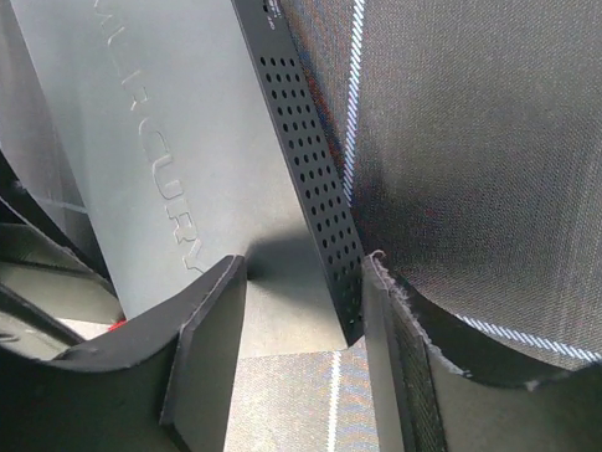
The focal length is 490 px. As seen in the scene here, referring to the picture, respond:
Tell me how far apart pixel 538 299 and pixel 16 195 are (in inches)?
8.13

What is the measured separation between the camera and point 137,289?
18.7 centimetres

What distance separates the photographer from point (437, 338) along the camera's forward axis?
8.6 centimetres

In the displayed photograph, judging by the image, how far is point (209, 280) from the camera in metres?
0.116

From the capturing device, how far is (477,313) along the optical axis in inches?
5.55

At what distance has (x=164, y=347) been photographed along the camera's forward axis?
7.7cm

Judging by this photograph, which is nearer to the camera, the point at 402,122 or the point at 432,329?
the point at 432,329

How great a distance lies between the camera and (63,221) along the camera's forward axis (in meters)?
0.249

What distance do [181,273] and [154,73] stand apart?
0.067 meters

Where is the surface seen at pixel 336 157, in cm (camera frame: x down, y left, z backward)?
(-2.2, -1.1, -15.3)

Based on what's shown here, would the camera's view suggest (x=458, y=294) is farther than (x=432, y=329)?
Yes

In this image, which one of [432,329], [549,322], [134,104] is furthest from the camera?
[134,104]

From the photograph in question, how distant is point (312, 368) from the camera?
18.2cm

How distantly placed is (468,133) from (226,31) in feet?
0.238

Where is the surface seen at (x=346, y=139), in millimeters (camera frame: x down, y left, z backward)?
(-27, -14, -150)

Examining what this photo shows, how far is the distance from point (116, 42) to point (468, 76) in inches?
4.42

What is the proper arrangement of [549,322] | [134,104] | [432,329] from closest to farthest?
[432,329] → [549,322] → [134,104]

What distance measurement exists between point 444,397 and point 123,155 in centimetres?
14.4

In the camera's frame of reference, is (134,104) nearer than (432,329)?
No

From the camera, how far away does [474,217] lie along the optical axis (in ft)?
0.440

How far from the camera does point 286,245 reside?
0.142m

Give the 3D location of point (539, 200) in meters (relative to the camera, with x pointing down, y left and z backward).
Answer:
(-0.007, -0.062, -0.124)

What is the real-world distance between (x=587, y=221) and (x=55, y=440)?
12.1 cm
